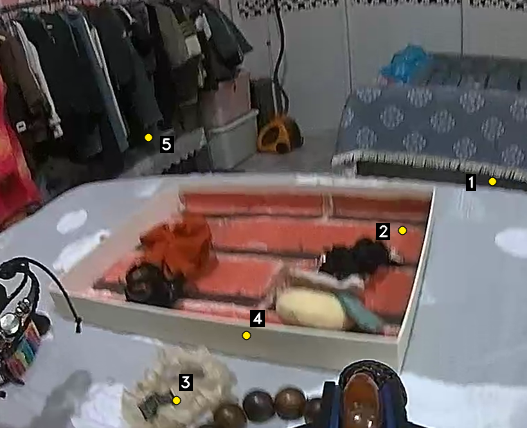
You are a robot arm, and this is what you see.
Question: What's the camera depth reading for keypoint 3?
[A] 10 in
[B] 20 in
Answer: [A]

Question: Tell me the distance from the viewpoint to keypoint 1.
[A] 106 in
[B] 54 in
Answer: [B]

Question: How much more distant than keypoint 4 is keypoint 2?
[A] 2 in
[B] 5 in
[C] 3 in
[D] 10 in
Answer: [B]

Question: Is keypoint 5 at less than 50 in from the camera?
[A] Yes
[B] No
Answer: [B]

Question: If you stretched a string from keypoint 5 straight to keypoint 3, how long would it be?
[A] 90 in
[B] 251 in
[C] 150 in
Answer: [A]

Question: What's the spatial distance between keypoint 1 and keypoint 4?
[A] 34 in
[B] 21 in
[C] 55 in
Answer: [C]

